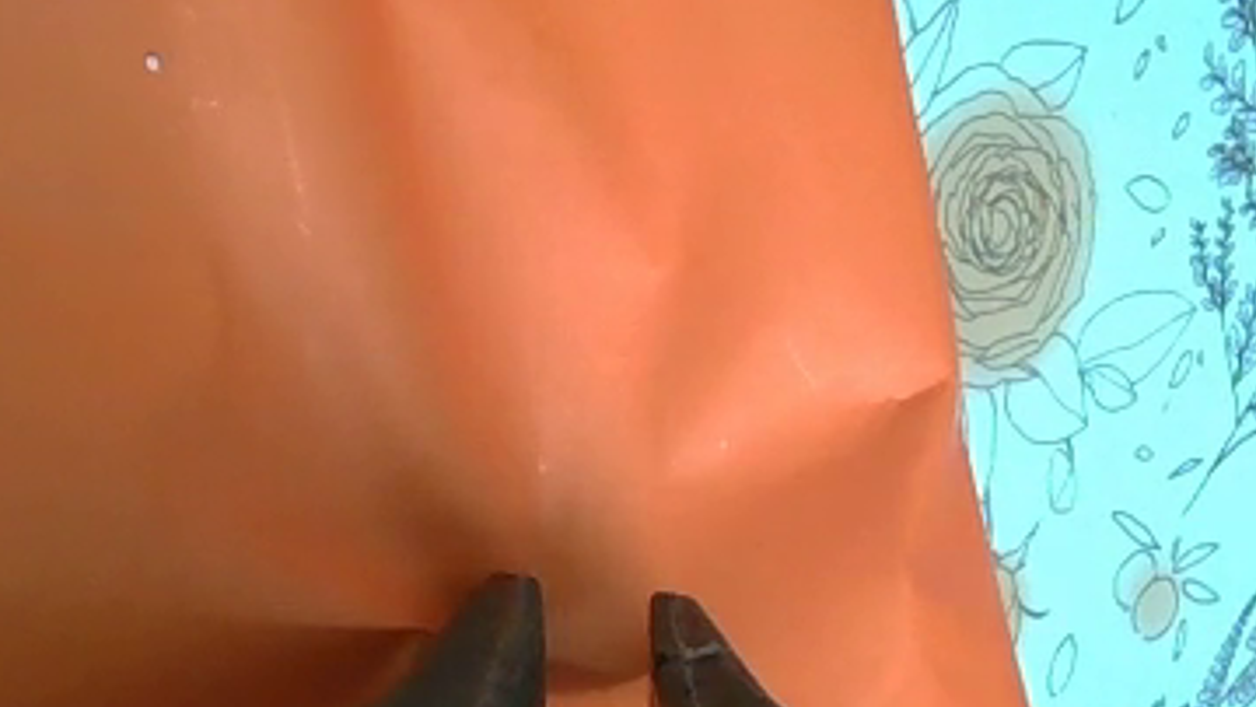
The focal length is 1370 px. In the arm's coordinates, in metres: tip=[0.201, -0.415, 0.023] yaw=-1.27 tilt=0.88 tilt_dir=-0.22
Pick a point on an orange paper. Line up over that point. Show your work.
Orange paper: pixel (183, 138)
Going straight down, the gripper lands at: (589, 612)
Gap right in the picture ≈ -0.042 m
Gap up in the picture ≈ 0.049 m
Picture right, in the arm's axes = (cos(yaw), sin(yaw)) = (cos(-1.27), sin(-1.27)) = (0.296, -0.955)
Picture up, in the arm's axes = (-sin(yaw), cos(yaw)) = (0.955, 0.296)
Move = gap right × picture right + gap up × picture up = -0.042 × (0.296, -0.955) + 0.049 × (0.955, 0.296) = (0.034, 0.055) m
New position = tip + move = (0.201, -0.415) + (0.034, 0.055) = (0.235, -0.360) m
Distance to move = √(0.034² + 0.055²) = 0.065 m
Lined up before moving (within 0.02 m)? 0.065 ≥ 0.02, so no
